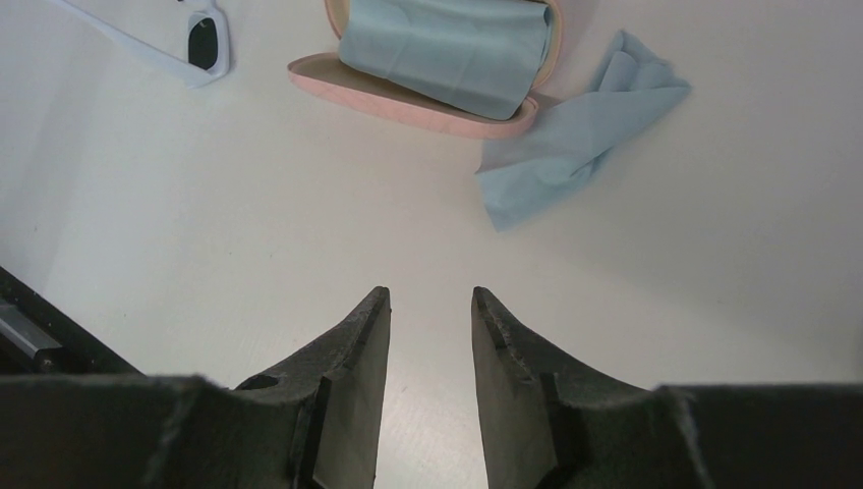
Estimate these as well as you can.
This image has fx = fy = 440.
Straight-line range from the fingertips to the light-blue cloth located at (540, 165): 0.13 meters.
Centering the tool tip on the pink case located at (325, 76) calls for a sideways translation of 0.07 meters left.
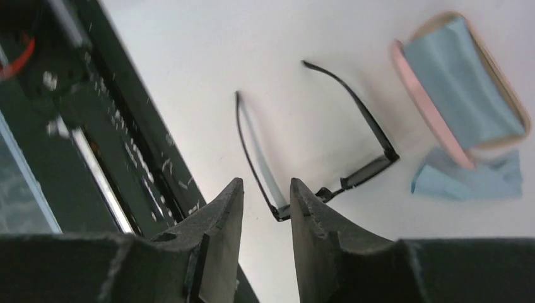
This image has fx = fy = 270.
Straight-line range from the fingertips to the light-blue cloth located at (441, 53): 0.28 meters.
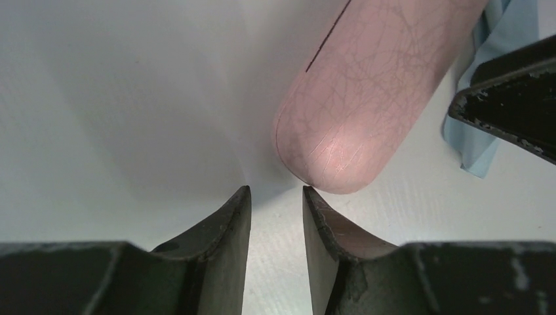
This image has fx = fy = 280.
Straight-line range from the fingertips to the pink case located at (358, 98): 0.06 meters.
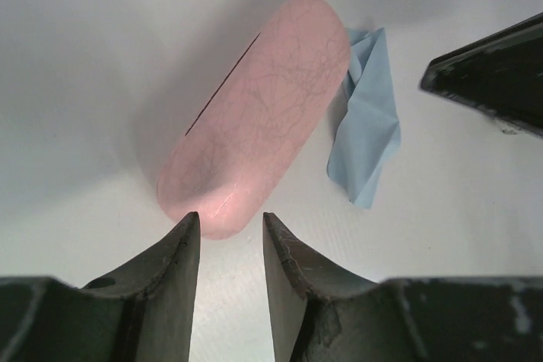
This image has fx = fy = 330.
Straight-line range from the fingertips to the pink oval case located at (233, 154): 0.04 meters.
